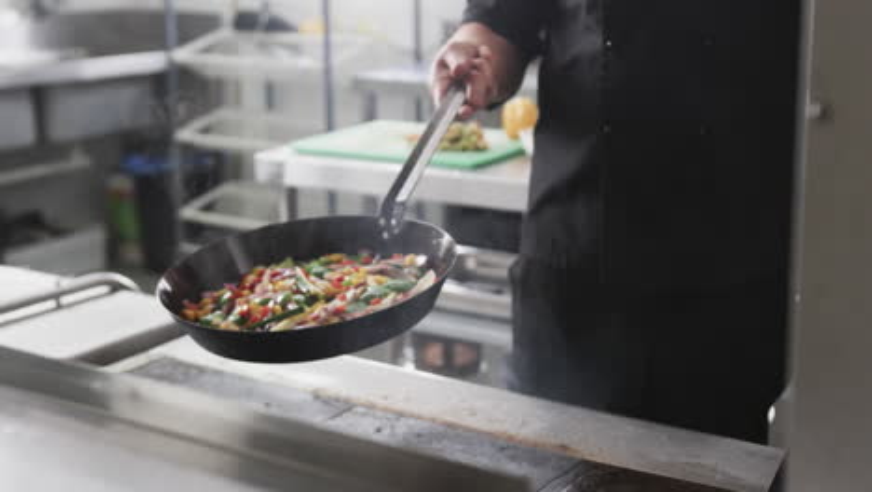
From where the camera stands, is the frying pan at (313, 246) or the prep table at (382, 174) closer? Answer: The frying pan
Q: distance between the prep table at (382, 174) and the green cutting board at (401, 146)? Answer: 0.09m
What's the span of the green cutting board at (401, 146) along its longest direction? Answer: 0.41m
